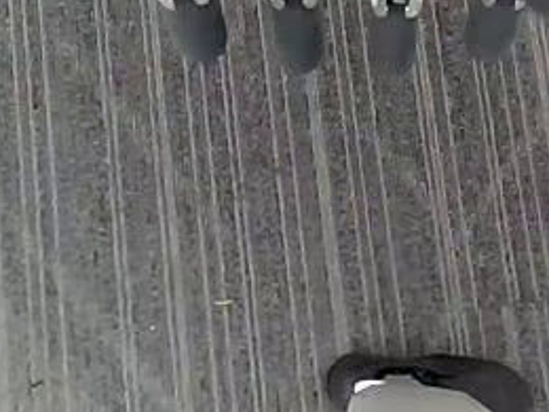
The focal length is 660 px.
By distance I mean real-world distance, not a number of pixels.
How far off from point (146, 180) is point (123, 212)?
37 millimetres

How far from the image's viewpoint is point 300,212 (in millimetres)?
647

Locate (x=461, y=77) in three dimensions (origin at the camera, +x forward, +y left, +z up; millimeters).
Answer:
(652, -192, 134)

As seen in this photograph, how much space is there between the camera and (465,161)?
639 millimetres

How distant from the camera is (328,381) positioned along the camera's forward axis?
0.621 metres

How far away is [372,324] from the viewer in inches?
24.61

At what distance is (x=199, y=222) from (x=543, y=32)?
15.93 inches

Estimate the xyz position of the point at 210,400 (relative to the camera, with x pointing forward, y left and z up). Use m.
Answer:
(0.629, 0.057, -0.180)

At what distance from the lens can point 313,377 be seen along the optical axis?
62.3cm

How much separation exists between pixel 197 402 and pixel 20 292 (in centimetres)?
19.3

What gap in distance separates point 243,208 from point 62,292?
0.182m

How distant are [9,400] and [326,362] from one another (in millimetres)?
286

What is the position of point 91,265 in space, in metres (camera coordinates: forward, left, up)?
(0.658, 0.167, -0.055)

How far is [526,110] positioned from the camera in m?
0.641

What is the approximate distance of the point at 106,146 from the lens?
26.47 inches

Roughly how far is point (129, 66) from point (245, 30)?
0.119m

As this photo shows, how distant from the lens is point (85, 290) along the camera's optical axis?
2.150 feet

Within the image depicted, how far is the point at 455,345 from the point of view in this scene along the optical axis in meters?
0.615
